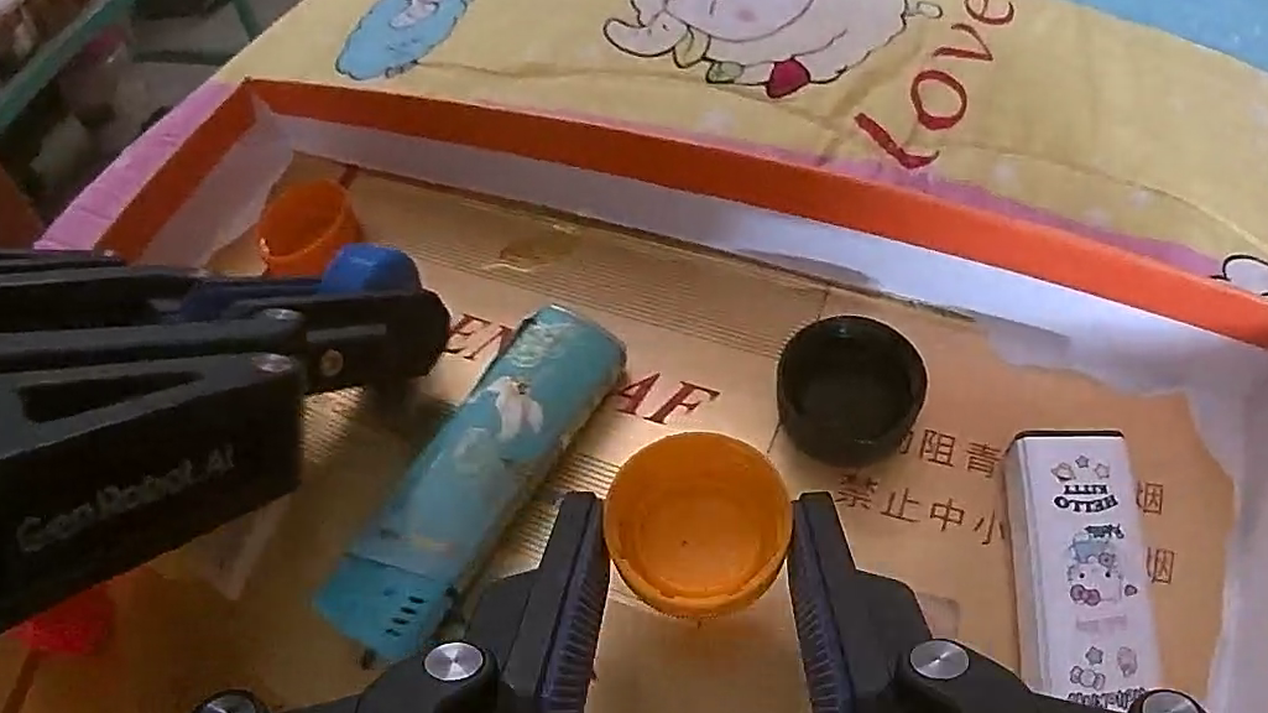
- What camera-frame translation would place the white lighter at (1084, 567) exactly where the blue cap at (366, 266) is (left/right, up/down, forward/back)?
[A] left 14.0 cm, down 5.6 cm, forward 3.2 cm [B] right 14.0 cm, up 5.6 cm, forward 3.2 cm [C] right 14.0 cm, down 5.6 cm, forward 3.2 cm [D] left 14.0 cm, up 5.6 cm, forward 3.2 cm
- D
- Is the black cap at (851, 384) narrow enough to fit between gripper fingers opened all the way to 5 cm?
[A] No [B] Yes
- B
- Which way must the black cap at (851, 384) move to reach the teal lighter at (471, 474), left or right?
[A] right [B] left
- B
